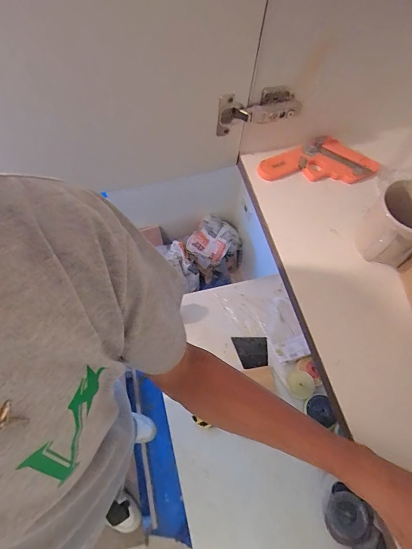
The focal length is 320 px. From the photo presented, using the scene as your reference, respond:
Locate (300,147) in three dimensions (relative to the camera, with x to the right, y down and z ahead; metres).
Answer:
(0.150, -0.202, 0.510)

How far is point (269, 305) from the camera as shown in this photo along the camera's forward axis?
106.6 cm

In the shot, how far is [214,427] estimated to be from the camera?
888 mm

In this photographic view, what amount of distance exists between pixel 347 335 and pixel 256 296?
2.215ft

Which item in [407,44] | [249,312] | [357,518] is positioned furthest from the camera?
[249,312]

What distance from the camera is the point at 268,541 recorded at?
809 millimetres

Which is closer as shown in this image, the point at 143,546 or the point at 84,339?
the point at 84,339

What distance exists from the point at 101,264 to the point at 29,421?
0.103m

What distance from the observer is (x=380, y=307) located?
15.93 inches

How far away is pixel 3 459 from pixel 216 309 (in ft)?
2.947

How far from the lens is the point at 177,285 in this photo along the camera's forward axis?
38.5 cm

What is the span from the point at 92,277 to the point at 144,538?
1385mm

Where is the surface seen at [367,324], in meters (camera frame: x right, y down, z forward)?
(0.203, 0.063, 0.403)

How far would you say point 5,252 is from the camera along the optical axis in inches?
6.89

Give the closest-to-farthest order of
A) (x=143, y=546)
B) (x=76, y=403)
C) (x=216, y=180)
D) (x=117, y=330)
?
(x=76, y=403) < (x=117, y=330) < (x=143, y=546) < (x=216, y=180)

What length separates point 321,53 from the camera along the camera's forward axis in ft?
1.489

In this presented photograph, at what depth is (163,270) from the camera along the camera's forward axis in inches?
13.86

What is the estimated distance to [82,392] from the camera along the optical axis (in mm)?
227

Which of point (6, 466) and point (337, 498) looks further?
point (337, 498)

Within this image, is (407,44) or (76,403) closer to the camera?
(76,403)

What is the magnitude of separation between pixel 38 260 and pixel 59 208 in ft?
0.139

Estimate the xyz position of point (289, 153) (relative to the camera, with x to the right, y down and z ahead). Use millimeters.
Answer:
(132, -190, 505)

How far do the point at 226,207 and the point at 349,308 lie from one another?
146.9 cm
